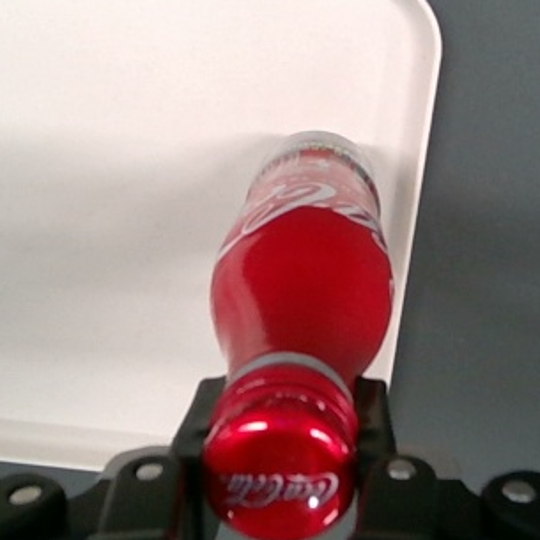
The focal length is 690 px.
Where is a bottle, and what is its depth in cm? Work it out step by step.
Position in the image: (301, 296)
Opposite edges: (216, 333), (382, 341)
Apparent size = √((382 - 216)² + (341 - 333)²) = 166 px
True size ≈ 4.1 cm
Distance from the camera = focal length · true size / apparent size = 690 · 4.1 / 166 = 17.0 cm
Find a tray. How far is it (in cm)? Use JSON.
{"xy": [13, 124], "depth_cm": 32.3}
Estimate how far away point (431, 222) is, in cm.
34.1
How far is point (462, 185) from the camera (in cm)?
33.7
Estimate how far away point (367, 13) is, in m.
0.314
